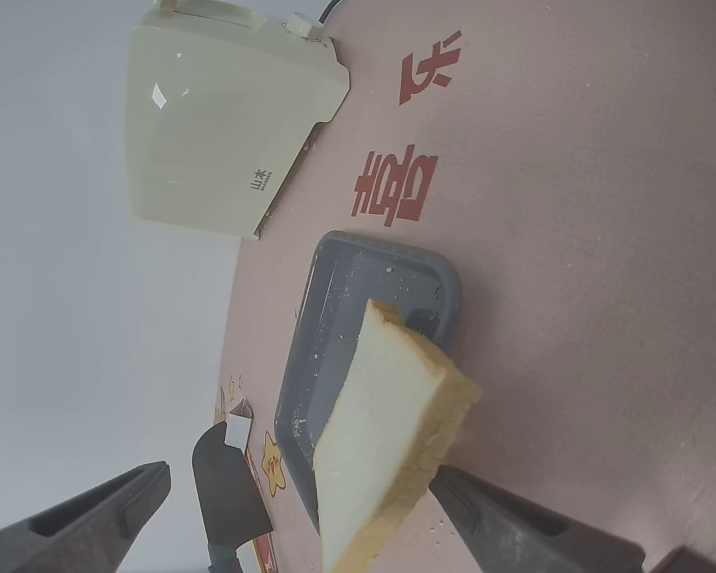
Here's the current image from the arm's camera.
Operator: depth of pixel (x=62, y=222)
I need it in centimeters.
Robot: Approximately 26.1 cm.
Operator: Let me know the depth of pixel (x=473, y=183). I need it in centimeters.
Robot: Close to 10.4 cm.
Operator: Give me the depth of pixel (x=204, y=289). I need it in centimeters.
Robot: 40.8 cm.
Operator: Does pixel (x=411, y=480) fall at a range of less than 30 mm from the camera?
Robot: No.
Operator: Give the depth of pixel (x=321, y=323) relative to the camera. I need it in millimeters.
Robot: It's 168 mm away.
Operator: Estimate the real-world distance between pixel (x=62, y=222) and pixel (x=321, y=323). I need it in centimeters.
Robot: It's about 42.5 cm.
